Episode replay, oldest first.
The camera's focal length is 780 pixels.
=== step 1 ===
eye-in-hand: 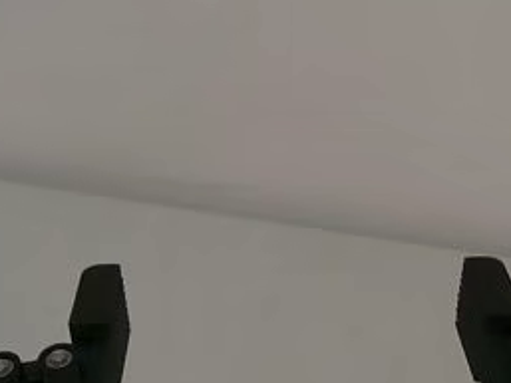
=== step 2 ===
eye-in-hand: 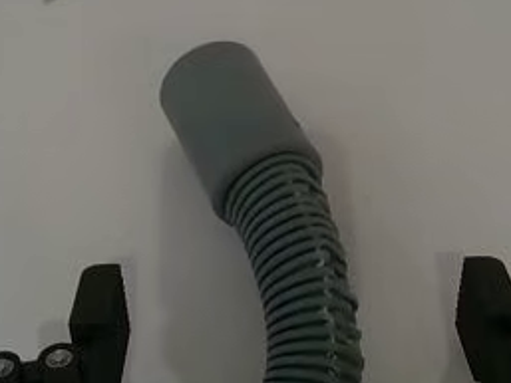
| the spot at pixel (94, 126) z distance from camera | 0.210 m. |
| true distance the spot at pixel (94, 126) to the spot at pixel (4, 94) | 0.030 m. |
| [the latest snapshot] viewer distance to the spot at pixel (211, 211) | 0.194 m. |
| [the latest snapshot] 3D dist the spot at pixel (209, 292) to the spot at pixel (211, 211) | 0.021 m. |
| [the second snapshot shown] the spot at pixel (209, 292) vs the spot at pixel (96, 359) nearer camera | The spot at pixel (96, 359). |
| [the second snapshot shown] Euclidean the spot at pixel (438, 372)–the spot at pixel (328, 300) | 0.030 m. |
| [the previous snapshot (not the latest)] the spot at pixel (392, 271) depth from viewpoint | 0.376 m. |
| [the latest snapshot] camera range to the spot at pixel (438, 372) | 0.169 m. |
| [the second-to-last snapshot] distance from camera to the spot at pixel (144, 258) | 0.374 m. |
